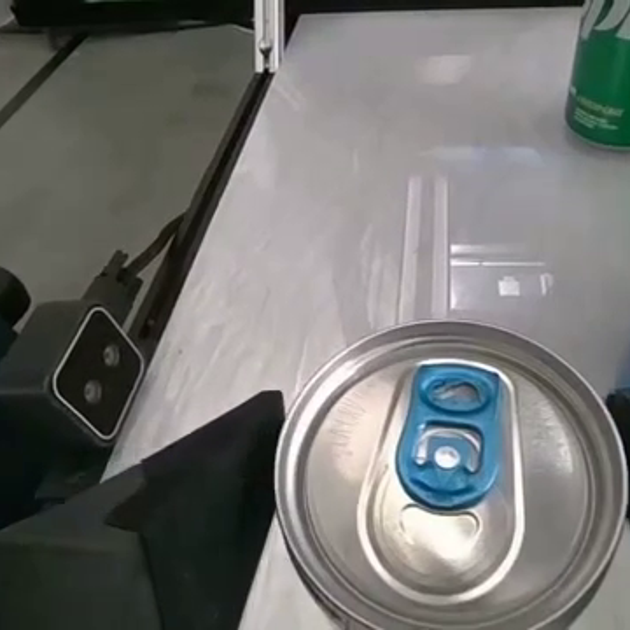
Query: What's the spacing between the jaw tips and the blue-tab can @ x=450, y=471? Round it. Don't use digits.
Result: Three centimetres
